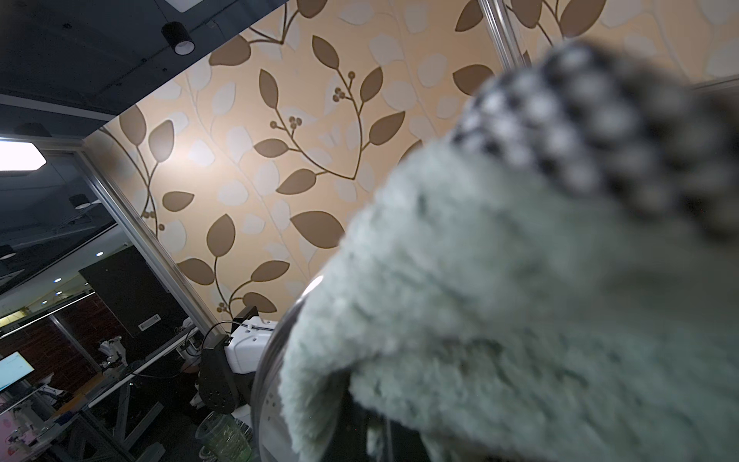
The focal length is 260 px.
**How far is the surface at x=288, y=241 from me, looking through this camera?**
0.74 m

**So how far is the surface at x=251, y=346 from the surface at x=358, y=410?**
0.36 m

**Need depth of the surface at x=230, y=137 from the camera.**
0.67 m

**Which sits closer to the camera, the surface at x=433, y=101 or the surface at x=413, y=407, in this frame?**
the surface at x=413, y=407

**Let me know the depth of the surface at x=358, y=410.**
0.07 m

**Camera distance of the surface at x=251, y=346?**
0.36 m

